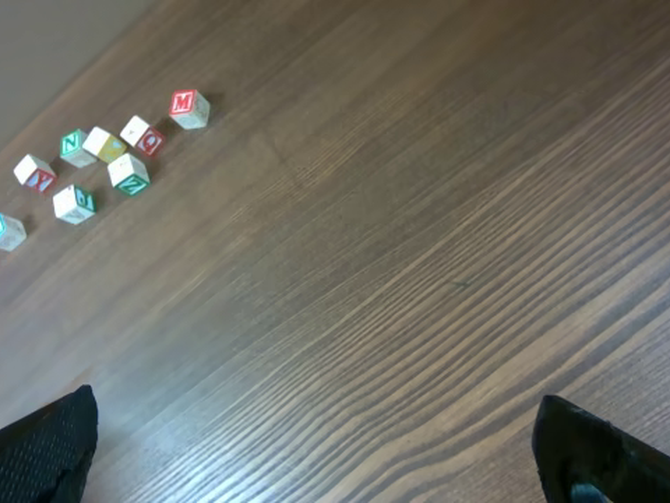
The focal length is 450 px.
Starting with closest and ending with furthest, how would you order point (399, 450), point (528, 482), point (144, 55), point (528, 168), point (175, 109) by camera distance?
point (528, 482)
point (399, 450)
point (528, 168)
point (175, 109)
point (144, 55)

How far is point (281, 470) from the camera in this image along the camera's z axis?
0.37 m

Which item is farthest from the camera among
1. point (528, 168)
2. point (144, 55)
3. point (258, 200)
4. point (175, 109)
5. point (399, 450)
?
point (144, 55)

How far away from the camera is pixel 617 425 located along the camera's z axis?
0.32m

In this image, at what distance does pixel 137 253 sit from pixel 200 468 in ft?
0.76

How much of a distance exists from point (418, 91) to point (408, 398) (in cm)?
28.3

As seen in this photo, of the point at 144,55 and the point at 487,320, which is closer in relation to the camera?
the point at 487,320

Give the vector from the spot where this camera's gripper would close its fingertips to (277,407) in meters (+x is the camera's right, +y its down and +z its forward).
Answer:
(-0.046, 0.100, 0.296)

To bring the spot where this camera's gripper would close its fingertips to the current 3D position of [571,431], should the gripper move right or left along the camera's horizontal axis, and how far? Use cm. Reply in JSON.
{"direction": "right", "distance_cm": 4.7}

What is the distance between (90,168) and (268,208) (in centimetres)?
26.3

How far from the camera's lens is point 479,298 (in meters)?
0.37

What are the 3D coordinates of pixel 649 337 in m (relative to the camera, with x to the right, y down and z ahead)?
(0.221, 0.060, 0.326)

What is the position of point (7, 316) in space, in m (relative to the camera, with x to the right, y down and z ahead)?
(-0.390, 0.077, 0.518)

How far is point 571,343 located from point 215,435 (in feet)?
0.99

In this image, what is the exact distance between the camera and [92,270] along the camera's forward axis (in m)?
0.50

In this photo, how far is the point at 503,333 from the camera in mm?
356

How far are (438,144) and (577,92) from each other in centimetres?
12.1

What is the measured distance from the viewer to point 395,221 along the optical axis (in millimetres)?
408

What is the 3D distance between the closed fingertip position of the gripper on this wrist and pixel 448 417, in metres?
0.29

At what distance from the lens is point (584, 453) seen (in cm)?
8.0

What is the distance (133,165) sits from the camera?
1.610 feet

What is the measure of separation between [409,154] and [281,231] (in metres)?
0.14

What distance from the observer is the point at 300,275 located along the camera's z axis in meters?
0.42

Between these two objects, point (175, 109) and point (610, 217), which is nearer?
point (610, 217)

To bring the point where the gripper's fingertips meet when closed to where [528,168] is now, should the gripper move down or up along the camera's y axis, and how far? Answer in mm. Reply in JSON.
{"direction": "up", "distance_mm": 104}

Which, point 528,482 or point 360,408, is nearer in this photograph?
point 528,482

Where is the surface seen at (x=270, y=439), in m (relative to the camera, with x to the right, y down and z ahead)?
(-0.056, 0.160, 0.384)
